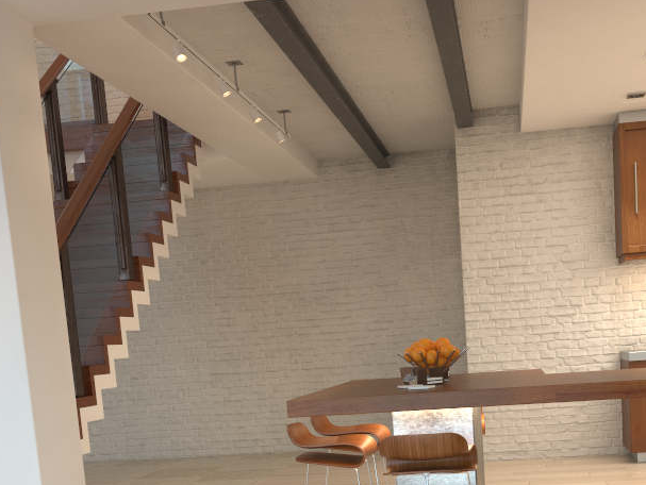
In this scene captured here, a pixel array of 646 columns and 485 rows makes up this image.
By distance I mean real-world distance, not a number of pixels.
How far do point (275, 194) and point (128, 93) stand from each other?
147 inches

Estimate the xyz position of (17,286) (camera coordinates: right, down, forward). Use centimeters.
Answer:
(-138, 21, 439)

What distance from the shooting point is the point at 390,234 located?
9.98 metres

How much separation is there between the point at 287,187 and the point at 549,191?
122 inches

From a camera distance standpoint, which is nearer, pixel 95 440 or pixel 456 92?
pixel 456 92

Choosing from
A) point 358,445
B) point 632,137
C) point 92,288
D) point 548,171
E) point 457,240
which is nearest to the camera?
point 358,445

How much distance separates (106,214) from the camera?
22.0 ft

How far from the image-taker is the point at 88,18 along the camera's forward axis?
4879mm

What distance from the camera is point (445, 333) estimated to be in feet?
32.1

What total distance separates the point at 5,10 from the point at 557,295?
16.5 feet

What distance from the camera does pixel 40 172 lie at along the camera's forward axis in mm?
4793

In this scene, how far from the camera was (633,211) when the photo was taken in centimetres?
762

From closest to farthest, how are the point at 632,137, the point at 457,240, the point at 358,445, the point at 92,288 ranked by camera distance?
the point at 358,445
the point at 92,288
the point at 632,137
the point at 457,240

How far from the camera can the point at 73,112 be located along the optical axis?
859cm

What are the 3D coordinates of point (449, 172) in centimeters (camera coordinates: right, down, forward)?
(131, -69, 992)

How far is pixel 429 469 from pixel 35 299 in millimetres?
2072

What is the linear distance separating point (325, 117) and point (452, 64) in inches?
81.2

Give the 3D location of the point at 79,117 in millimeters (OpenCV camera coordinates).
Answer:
(-2081, -1016, 8680)

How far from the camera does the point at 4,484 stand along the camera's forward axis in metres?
4.33

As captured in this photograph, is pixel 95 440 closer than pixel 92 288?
No

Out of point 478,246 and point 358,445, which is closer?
point 358,445

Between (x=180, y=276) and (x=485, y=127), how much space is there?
3829mm

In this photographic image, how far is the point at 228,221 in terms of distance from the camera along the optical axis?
10.3 m
